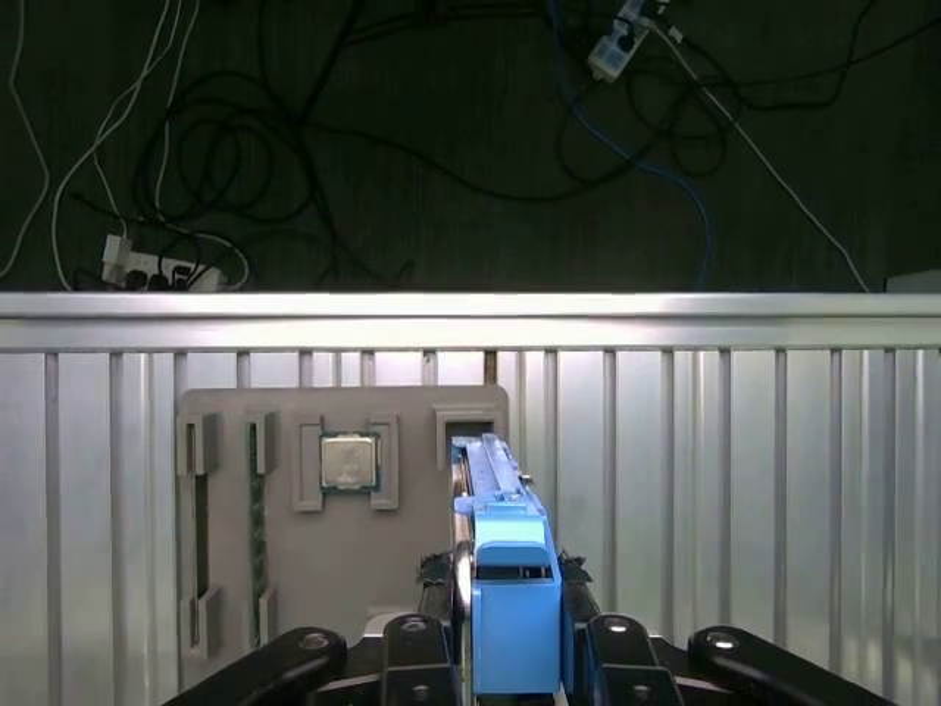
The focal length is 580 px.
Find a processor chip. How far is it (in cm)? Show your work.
Pixel: (347, 455)
Opposite edges: (349, 434), (349, 490)
Apparent span = 490 − 434 = 56 px
True span ≈ 3.4 cm
Depth = focal length × true span ÷ apparent span = 580 × 3.4 ÷ 56 = 35.2 cm
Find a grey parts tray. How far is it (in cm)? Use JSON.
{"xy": [315, 491], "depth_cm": 35.5}
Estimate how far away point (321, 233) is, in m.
1.185
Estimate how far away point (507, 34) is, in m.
1.201
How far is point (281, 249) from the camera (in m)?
1.180
